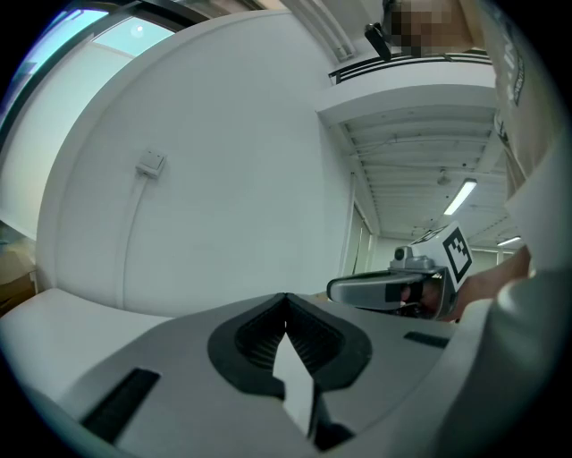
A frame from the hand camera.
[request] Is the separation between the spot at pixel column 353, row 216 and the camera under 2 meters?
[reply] No.
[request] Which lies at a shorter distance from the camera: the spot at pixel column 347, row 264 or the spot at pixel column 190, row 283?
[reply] spot at pixel column 190, row 283
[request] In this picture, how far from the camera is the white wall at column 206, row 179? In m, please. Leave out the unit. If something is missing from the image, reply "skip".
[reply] 0.474
